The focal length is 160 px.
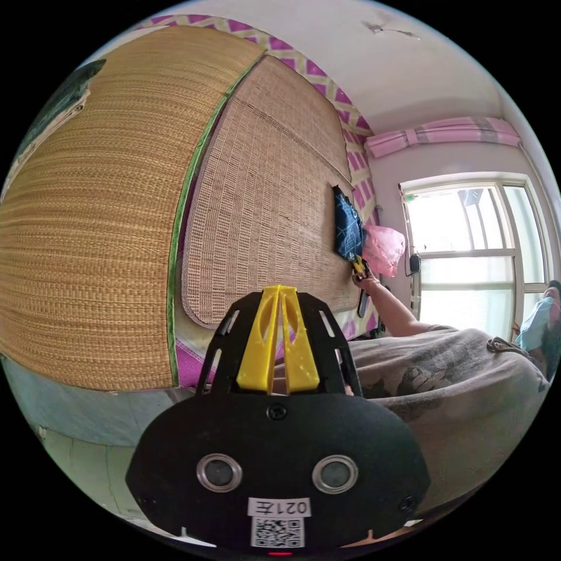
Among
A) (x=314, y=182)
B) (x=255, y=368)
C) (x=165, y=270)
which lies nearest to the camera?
(x=255, y=368)

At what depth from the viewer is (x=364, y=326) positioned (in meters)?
0.941

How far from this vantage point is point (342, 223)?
0.691 m

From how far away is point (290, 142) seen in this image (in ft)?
1.693

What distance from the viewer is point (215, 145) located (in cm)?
31.8

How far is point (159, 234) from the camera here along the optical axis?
0.259 metres

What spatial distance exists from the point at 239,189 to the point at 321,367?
442 mm

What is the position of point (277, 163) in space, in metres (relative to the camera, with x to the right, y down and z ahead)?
(-0.013, -0.413, 0.470)

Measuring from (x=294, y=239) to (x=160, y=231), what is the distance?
0.381m

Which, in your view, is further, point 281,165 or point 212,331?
point 281,165

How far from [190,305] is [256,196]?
12.96 inches

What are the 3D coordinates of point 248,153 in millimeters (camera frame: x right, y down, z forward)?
(-98, -389, 391)

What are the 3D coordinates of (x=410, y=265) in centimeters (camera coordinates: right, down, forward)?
(104.6, -16.3, 108.9)

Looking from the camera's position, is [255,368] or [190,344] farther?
[190,344]

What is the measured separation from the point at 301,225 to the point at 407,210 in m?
1.304

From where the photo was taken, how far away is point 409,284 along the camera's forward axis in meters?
1.106

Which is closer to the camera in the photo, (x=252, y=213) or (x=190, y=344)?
(x=190, y=344)

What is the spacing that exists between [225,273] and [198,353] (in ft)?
0.627

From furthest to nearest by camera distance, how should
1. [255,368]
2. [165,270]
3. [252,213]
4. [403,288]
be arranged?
[403,288] → [252,213] → [165,270] → [255,368]

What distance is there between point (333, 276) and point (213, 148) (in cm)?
62.2

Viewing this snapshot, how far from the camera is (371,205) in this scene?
1.155 metres

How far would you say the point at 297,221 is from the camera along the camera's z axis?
0.525 m

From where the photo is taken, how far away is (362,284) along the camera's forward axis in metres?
0.699
